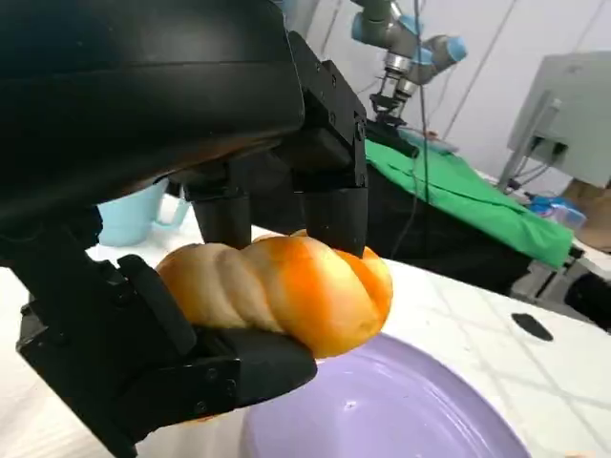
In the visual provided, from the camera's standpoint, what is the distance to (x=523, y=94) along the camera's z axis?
1863 mm

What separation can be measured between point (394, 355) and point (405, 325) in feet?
0.338

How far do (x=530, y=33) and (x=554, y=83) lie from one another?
76.8 cm

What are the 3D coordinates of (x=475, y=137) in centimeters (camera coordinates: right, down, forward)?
(86.5, -48.7, 195.6)

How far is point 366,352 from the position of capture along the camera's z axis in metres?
0.311

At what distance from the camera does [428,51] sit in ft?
3.795

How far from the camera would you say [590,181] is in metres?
1.016

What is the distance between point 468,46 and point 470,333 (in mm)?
1780

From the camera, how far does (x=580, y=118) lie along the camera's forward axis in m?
1.073

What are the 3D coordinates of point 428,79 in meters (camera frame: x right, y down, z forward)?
(0.389, -0.500, 1.235)

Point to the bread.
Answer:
[286, 290]

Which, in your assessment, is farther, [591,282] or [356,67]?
[356,67]

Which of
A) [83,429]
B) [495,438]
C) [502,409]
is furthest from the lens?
[502,409]

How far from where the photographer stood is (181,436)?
0.210 m

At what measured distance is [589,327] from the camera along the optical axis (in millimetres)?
622

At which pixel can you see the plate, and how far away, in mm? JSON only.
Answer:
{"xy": [400, 410], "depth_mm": 283}

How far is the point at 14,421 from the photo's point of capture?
0.608 feet

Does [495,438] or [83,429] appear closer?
[83,429]

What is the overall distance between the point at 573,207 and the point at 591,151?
160mm
